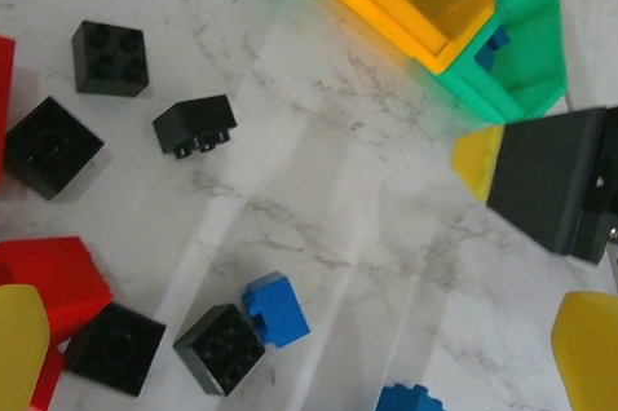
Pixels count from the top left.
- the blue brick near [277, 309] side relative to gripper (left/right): left
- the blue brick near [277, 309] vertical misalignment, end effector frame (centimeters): down by 12
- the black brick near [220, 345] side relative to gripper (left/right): left
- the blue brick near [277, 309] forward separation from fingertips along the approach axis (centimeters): 12
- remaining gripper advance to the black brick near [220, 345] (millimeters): 96
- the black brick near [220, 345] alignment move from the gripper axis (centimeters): left by 4; down by 12
